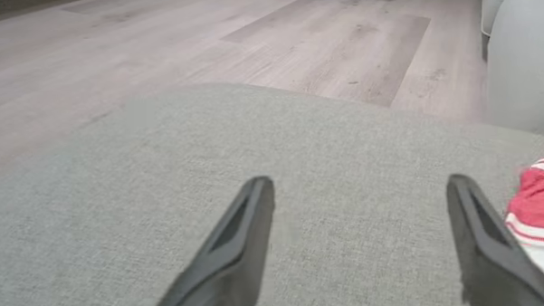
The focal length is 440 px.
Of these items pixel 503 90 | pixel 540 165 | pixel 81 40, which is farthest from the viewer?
pixel 81 40

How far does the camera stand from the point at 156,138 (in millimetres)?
377

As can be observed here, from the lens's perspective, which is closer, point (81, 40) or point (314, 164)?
point (314, 164)

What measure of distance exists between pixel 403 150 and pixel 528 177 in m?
0.097

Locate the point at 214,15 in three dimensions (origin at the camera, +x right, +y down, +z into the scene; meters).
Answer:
(-0.239, -0.589, 1.988)

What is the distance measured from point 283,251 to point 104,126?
0.232 m

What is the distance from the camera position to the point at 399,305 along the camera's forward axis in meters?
0.209

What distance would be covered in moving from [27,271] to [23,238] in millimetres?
32

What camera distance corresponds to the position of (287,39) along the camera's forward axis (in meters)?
1.747

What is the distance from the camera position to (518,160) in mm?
326

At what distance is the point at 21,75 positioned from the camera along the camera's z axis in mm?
1395

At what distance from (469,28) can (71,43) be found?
1.684 metres

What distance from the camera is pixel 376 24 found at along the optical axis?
1998 millimetres

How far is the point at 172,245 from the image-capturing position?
25.6cm

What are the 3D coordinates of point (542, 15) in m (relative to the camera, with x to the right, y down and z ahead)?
(0.614, -0.316, 0.917)

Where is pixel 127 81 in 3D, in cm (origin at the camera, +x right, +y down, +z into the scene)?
(-40.9, -20.8, 138.3)

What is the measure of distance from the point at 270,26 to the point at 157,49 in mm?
498

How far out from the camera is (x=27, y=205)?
308 millimetres

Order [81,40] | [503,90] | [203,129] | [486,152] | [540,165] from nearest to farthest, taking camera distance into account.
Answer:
[540,165] → [486,152] → [203,129] → [503,90] → [81,40]

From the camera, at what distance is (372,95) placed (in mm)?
1341

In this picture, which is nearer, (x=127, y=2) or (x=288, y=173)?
(x=288, y=173)

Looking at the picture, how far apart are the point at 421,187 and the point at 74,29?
174.9cm
